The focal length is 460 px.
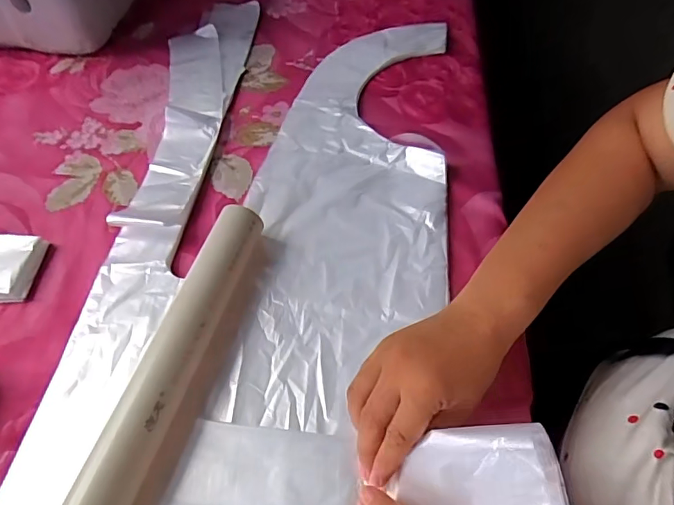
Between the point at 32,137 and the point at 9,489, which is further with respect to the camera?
the point at 32,137

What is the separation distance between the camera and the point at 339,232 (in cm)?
43.2

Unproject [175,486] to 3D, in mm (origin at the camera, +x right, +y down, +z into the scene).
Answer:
(-109, 159, 308)

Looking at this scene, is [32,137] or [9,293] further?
[32,137]

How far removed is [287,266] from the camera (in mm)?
411

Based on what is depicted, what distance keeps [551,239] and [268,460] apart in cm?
25.1

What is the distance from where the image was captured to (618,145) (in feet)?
1.08

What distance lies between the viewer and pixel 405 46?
57.7 cm

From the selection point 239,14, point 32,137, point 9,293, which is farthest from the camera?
point 239,14

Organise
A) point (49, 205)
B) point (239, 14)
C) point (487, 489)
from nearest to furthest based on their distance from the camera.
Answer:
point (487, 489)
point (49, 205)
point (239, 14)

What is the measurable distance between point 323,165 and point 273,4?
1.031 feet

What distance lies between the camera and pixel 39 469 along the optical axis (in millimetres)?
319

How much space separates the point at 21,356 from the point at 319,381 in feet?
0.80

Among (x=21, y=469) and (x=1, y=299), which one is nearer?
(x=21, y=469)

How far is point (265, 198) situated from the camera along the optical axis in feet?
1.48

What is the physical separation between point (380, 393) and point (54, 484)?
0.23 metres

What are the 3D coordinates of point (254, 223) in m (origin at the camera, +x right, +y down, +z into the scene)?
(-0.071, -0.024, 0.401)

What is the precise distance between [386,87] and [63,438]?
1.540ft

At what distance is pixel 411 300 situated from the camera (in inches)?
15.07

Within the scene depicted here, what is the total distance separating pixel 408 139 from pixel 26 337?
0.40 m

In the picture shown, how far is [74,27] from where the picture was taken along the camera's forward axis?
0.58 metres

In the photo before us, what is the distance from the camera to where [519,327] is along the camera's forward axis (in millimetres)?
313

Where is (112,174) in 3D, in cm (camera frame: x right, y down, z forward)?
(-23.1, -8.0, 48.8)
